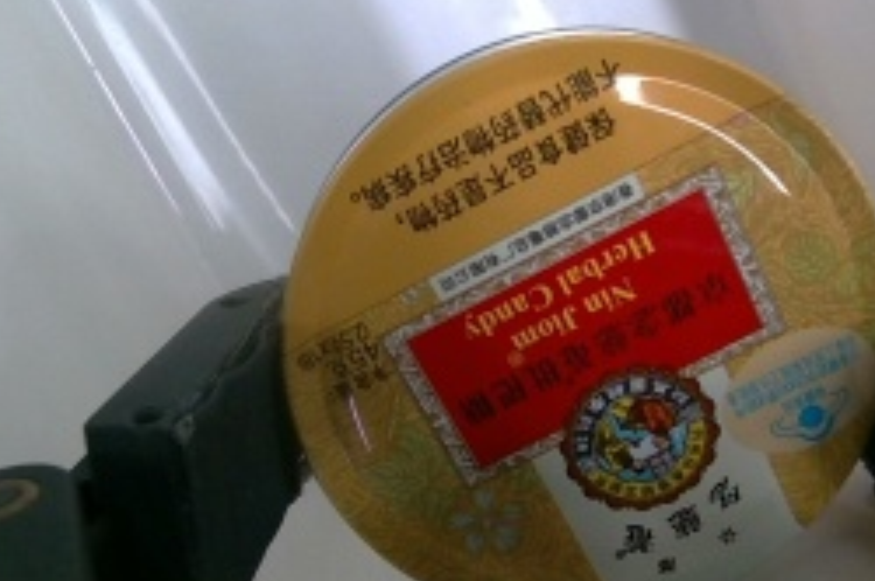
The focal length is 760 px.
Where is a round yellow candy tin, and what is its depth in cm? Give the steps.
Pixel: (593, 302)
Endpoints: (304, 233), (869, 421)
Size in pixels = √((869 − 304)² + (421 − 233)²) = 595 px
Real size ≈ 6.1 cm
Depth = focal length × real size / size in pixels = 760 × 6.1 / 595 = 7.8 cm
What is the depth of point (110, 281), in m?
0.18
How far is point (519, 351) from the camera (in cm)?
7.4
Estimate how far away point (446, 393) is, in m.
0.07
